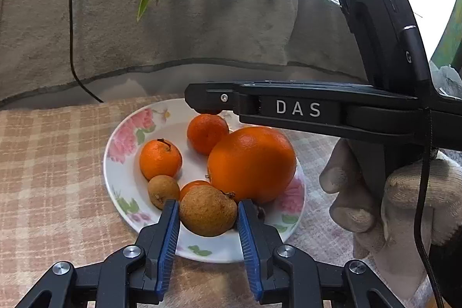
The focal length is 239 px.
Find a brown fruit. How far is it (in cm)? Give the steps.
Location: (209, 211)
Edge pixels: (182, 199), (233, 224)
Apparent size = √((233 - 182)² + (224 - 199)²) = 57 px
Real size ≈ 2.8 cm
Distance = focal length · real size / apparent size = 239 · 2.8 / 57 = 11.7 cm
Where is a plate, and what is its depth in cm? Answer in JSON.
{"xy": [120, 174], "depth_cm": 17.8}
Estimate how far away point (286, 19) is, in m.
0.304
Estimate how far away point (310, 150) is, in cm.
30.2
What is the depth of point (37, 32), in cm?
19.9
